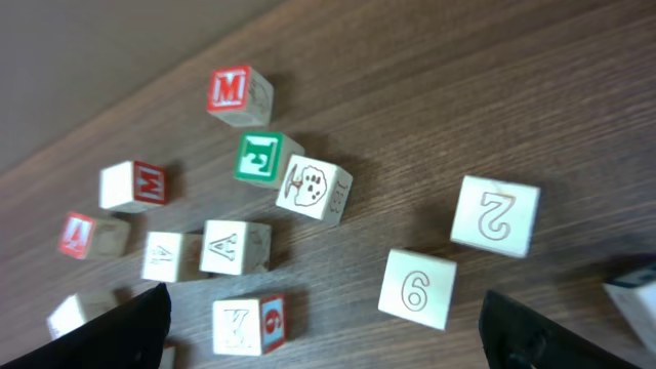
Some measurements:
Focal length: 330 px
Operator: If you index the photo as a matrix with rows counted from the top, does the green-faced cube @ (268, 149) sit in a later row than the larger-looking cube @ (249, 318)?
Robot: no
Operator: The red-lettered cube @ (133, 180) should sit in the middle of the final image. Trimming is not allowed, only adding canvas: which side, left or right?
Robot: left
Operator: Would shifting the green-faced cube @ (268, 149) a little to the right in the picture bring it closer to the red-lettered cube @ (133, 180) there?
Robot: no
